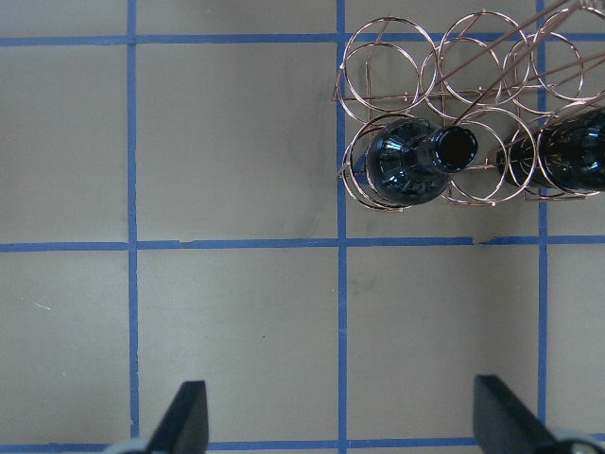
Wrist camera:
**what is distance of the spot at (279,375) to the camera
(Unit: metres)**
About 0.516m from the camera.

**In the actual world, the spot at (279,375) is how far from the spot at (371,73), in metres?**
I'd say 0.371m.

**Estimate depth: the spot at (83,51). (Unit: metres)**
It's roughly 0.505m from the lens.

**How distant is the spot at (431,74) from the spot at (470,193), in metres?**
Best guess: 0.148m.

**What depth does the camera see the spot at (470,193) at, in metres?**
Looks like 0.516m.

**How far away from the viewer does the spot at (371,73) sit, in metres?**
Roughly 0.511m.

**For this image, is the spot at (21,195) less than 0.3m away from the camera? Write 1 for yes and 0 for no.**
0

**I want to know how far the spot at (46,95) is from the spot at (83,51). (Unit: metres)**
Straight line: 0.066m.

